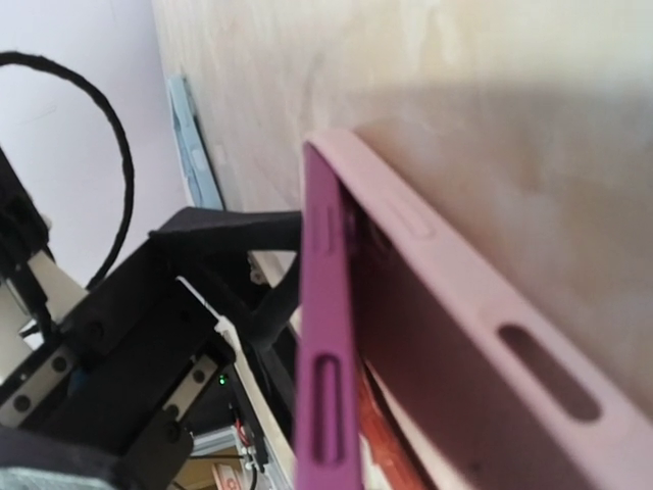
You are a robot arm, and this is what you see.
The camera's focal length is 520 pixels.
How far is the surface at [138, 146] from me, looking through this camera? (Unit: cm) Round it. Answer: Depth: 66 cm.
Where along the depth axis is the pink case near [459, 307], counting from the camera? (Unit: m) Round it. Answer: Approximately 0.07 m.
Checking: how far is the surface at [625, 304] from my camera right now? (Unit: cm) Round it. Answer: Roughly 7 cm.
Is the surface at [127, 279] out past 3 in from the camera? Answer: yes
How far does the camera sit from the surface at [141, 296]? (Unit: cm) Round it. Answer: Maybe 20 cm.
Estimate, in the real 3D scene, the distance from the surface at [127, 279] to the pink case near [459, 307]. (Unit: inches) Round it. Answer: I'd say 6 in.
